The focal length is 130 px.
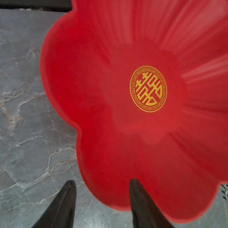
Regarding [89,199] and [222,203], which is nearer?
[89,199]

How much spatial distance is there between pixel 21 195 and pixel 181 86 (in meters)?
0.228

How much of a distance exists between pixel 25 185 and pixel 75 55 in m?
0.127

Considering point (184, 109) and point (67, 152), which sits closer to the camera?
point (67, 152)

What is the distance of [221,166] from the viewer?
6.36 inches

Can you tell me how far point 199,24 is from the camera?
169 mm

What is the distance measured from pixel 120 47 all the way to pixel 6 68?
126 mm

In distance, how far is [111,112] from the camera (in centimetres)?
14.2

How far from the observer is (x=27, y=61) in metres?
0.127

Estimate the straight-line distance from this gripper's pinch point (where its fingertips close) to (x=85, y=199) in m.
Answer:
0.065

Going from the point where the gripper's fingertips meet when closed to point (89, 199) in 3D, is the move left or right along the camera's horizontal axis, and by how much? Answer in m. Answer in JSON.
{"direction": "left", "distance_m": 0.018}

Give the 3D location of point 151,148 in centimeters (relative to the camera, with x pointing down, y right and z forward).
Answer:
(3.9, 4.4, 15.9)

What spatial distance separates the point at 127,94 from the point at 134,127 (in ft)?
0.125

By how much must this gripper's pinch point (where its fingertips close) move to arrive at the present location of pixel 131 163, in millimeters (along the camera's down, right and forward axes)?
(-3, 27, 39)

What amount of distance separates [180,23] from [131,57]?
7.3cm

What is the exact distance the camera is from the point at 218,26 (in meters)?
0.171

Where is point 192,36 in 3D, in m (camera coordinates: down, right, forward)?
(-0.094, 0.101, 0.175)

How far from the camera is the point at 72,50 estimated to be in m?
0.106

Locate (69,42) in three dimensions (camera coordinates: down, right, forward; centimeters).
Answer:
(-5.5, -3.6, 10.2)

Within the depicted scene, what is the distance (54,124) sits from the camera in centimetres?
13.3

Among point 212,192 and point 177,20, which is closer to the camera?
point 212,192

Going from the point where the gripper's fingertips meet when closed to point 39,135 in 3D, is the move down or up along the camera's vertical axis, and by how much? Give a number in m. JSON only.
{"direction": "up", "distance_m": 0.029}

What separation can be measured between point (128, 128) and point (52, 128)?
0.084 m

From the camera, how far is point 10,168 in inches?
4.54

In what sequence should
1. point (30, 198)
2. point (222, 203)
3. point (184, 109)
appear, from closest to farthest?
point (30, 198), point (184, 109), point (222, 203)

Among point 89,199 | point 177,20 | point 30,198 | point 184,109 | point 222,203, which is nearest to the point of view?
point 30,198

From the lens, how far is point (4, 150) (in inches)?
4.49
